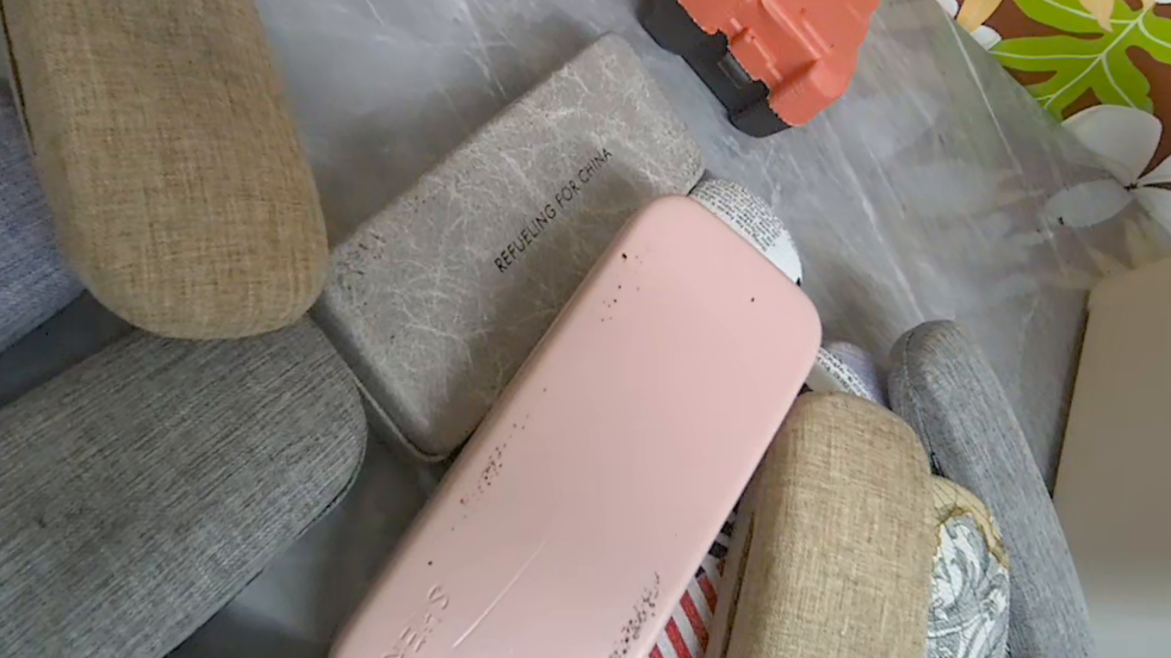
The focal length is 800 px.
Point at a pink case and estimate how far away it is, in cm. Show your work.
Location: (510, 616)
Opposite edges: (468, 444), (685, 585)
Span in pixels = √((685 − 468)² + (585 − 444)²) = 259 px
Actual span ≈ 7.0 cm
Depth = focal length × actual span ÷ span in pixels = 800 × 7.0 ÷ 259 = 21.6 cm
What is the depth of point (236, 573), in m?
0.18
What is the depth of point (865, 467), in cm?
24.3
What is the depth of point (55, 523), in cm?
16.3
